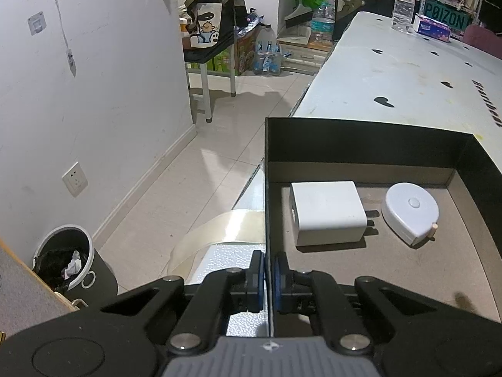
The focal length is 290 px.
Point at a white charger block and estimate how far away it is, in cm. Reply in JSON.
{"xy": [327, 212], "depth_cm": 19.8}
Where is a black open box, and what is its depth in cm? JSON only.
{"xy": [367, 139], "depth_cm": 22.2}
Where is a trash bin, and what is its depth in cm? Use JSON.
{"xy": [73, 262], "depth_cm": 73.3}
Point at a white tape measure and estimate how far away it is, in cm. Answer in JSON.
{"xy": [411, 212], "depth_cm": 21.5}
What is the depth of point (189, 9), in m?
1.09
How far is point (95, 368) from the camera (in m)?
0.04
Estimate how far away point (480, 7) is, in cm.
118.4
